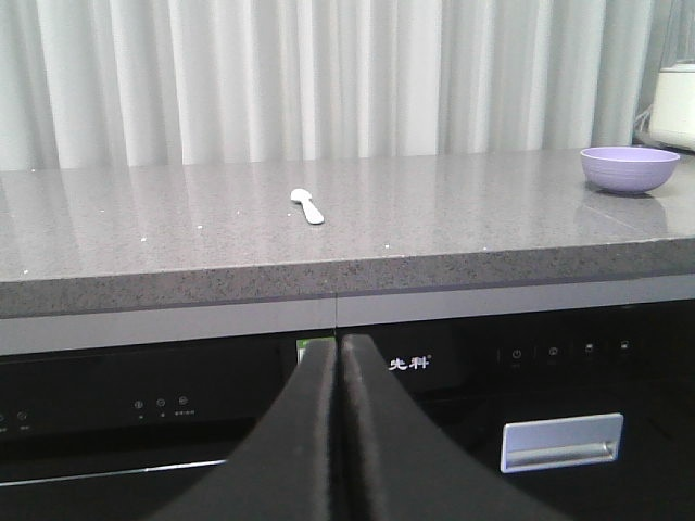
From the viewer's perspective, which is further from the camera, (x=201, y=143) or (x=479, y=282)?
(x=201, y=143)

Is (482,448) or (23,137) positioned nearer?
(482,448)

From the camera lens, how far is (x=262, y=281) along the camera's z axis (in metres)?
0.577

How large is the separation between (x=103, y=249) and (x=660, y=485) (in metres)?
0.805

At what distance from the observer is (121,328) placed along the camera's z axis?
579mm

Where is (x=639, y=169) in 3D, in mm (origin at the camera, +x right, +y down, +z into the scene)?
(426, -95, 764)

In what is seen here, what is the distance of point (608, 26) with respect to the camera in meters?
1.208

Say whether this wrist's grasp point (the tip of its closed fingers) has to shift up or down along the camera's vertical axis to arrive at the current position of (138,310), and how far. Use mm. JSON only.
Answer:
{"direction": "down", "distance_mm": 48}

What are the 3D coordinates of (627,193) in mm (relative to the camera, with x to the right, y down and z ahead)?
(433, -65, 809)

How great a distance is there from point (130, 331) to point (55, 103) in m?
0.732

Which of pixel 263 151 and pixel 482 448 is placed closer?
pixel 482 448

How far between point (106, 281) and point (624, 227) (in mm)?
599

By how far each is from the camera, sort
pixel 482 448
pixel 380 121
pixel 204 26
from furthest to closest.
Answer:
pixel 380 121 > pixel 204 26 > pixel 482 448

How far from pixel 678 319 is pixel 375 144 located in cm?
70.2

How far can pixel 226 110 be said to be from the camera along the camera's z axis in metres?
1.175

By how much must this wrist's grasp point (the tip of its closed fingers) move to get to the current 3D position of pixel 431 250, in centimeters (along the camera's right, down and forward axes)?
(10.7, -1.6, 48.1)

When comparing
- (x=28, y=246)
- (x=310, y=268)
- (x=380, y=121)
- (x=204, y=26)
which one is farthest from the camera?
(x=380, y=121)

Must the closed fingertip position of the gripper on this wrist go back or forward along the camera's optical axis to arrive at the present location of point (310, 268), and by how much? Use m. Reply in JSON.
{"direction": "forward", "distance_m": 0.457}

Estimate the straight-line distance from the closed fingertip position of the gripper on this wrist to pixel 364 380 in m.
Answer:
0.025

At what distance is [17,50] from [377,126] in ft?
2.476

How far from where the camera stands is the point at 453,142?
124.3 cm

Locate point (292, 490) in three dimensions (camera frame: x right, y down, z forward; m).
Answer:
(-0.005, 0.030, 0.064)

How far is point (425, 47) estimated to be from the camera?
114.5 centimetres

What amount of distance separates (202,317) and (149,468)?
0.191m

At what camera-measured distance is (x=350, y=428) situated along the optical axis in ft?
0.335

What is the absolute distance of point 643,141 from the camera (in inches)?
48.60

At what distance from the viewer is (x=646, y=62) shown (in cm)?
121.8
